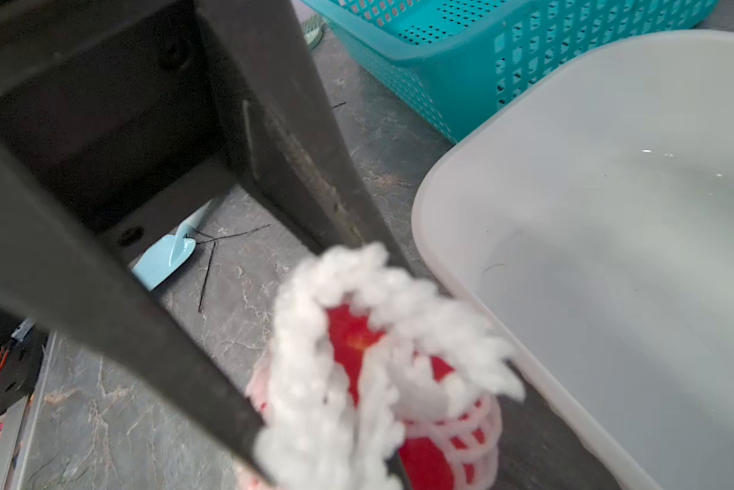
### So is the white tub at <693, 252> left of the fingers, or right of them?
Right.

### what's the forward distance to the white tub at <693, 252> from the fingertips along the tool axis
Approximately 9 cm.

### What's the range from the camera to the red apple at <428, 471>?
Approximately 8 cm.

